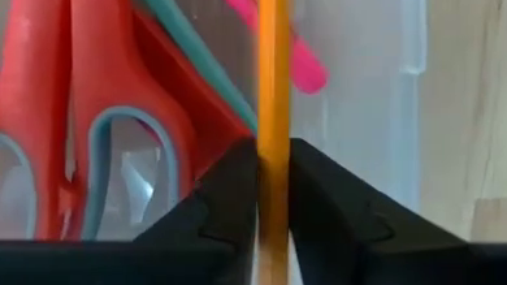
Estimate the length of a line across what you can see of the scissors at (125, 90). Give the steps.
Physical span ~ 6.0 cm
Edges: (4, 47), (247, 135)
Span in the image = sqrt((247 - 4)**2 + (135 - 47)**2) = 258 px
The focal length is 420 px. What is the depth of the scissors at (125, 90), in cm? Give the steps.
Depth = focal length * physical span / span in the image = 420 * 6.0 / 258 = 9.8 cm
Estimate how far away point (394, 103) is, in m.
0.14
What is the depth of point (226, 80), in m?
0.11
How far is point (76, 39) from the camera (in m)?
0.09
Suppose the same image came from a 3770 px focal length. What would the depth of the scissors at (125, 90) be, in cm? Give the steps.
Depth = focal length * physical span / span in the image = 3770 * 6.0 / 258 = 87.7 cm
